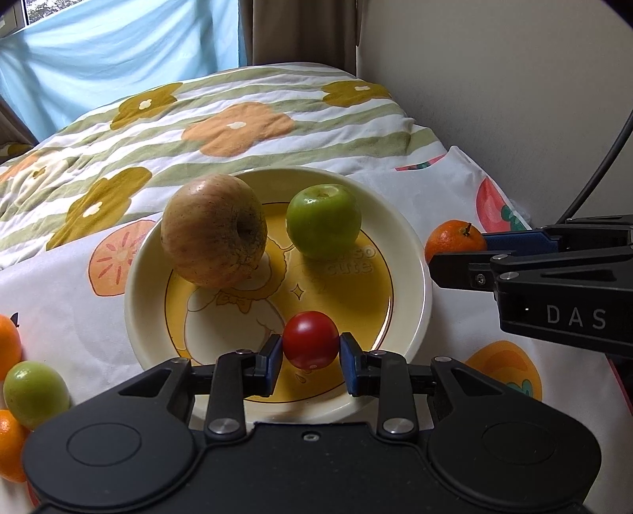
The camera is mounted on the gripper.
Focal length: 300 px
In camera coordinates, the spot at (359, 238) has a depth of 227 mm.
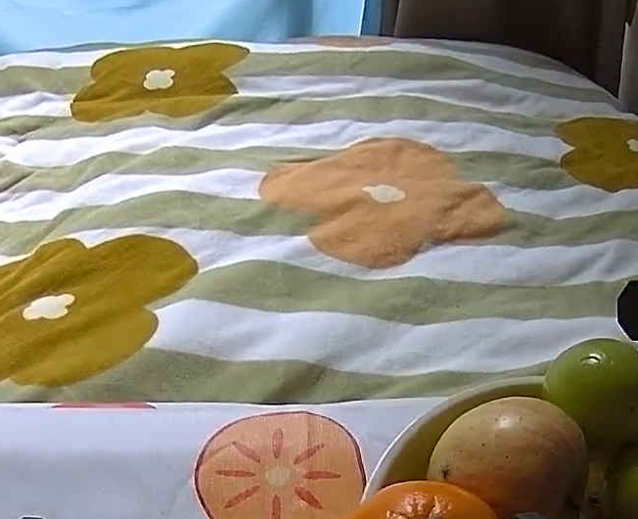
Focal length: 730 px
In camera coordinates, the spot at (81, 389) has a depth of 601 mm.
